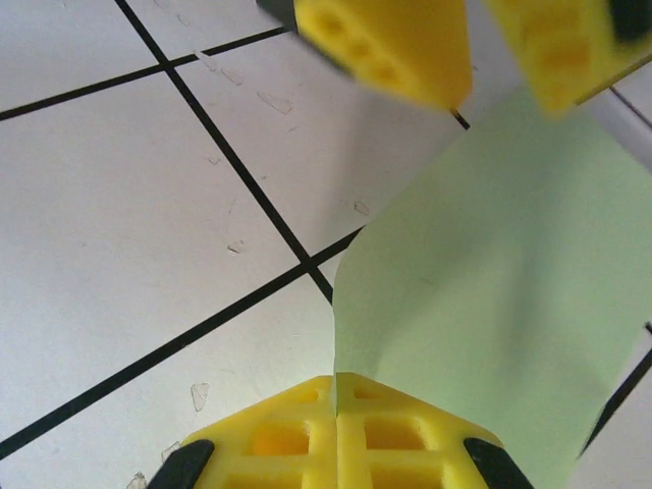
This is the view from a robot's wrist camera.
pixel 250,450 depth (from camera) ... 68 mm
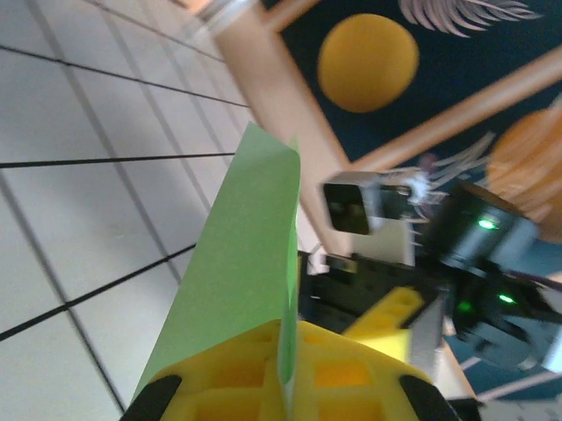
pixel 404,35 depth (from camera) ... 627 mm
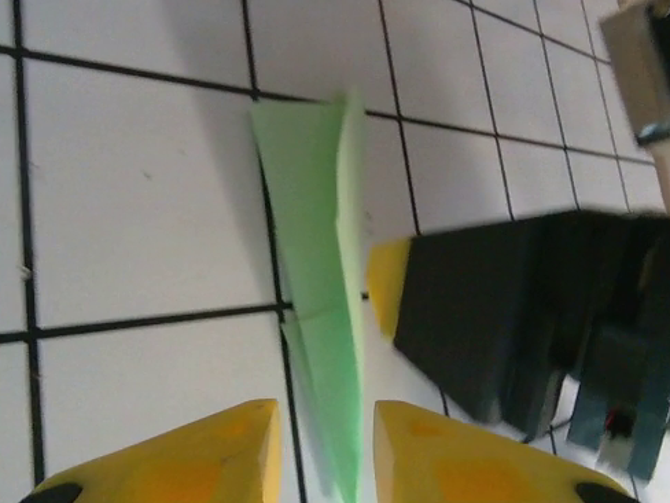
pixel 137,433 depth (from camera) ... 193 mm
